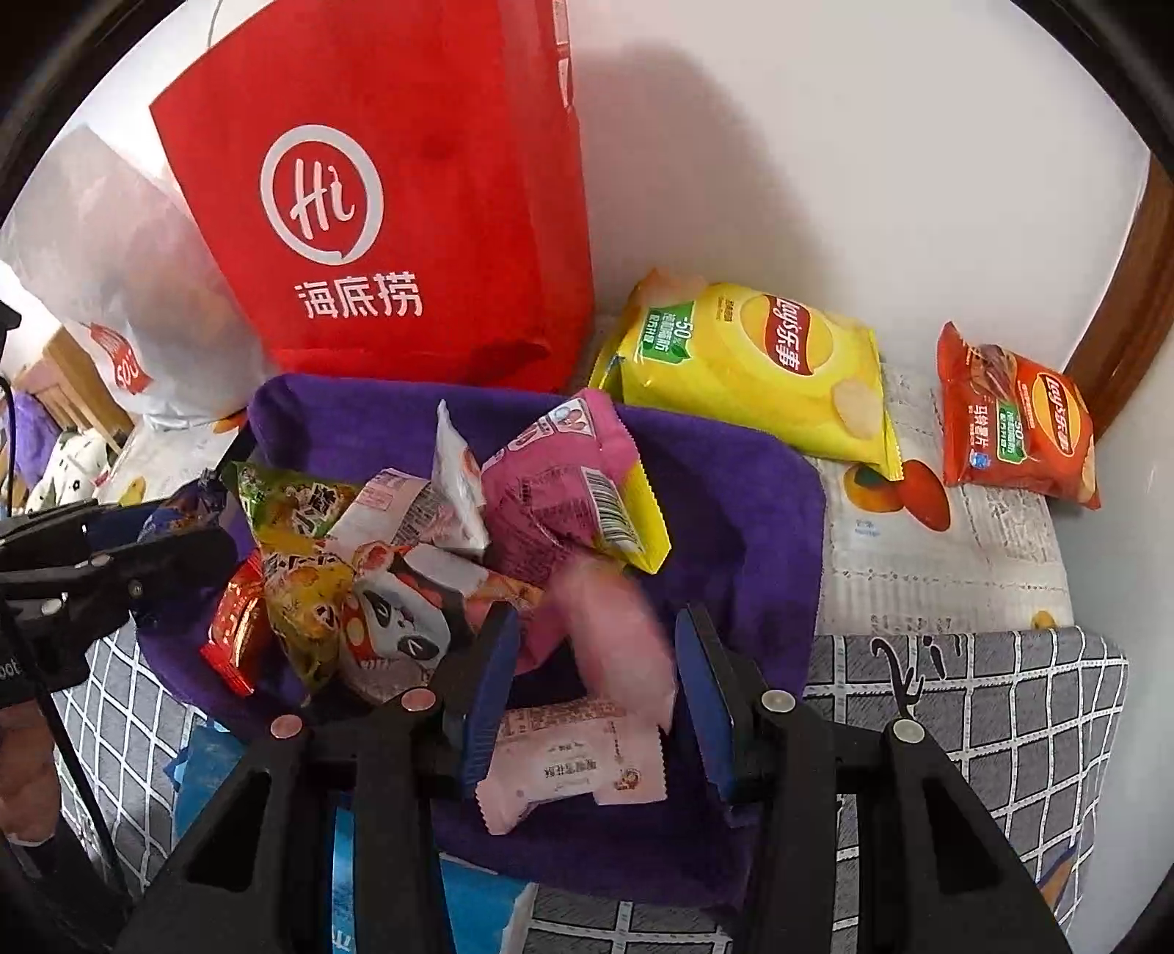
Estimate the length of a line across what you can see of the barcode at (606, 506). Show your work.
Physical size: about 3.5 cm
Opposite edges: (589, 468), (627, 551)
Size in the image = sqrt((627 - 589)^2 + (551 - 468)^2) = 91 px
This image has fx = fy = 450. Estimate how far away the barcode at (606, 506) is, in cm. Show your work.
Depth = focal length * physical size / size in the image = 450 * 3.5 / 91 = 17.3 cm
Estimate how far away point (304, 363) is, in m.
0.26
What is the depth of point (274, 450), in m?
0.24
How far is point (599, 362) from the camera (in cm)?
24.7
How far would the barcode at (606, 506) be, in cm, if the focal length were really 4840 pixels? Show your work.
Depth = focal length * physical size / size in the image = 4840 * 3.5 / 91 = 186.2 cm
